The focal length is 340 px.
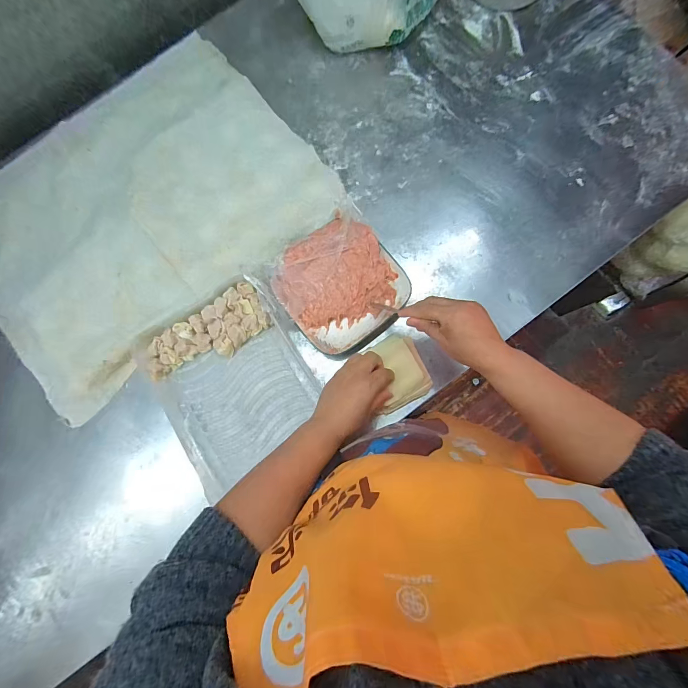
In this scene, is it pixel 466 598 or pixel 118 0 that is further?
pixel 118 0

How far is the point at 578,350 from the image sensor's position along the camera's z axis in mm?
1253

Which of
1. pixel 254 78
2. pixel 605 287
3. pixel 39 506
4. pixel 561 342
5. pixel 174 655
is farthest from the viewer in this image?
pixel 561 342

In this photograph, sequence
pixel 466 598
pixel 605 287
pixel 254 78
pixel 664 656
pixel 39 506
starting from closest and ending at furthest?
pixel 664 656 < pixel 466 598 < pixel 39 506 < pixel 254 78 < pixel 605 287

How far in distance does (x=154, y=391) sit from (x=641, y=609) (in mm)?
581

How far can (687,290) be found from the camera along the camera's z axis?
2.778 feet

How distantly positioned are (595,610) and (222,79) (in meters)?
0.80

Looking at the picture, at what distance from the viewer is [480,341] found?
38.0 cm

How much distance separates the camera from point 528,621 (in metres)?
0.16

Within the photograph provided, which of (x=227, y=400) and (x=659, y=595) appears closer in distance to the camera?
(x=659, y=595)

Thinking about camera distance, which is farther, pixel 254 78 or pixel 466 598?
pixel 254 78

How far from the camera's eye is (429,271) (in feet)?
1.80

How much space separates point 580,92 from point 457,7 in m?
0.27

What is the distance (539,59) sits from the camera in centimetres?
58.6

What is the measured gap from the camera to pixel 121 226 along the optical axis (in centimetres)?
55.4

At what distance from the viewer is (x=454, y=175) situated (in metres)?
0.57

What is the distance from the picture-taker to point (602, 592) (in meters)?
0.17

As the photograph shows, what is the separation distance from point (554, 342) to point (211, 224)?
1193 millimetres

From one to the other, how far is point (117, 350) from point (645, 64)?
0.99m

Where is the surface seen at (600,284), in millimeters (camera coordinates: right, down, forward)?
(847, -196, 1112)

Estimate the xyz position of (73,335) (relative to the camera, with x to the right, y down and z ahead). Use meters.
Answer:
(-0.422, -0.014, 0.526)

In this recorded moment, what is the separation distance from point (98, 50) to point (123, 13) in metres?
0.08

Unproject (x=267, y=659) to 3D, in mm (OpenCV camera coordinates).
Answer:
(-42, 172, 183)
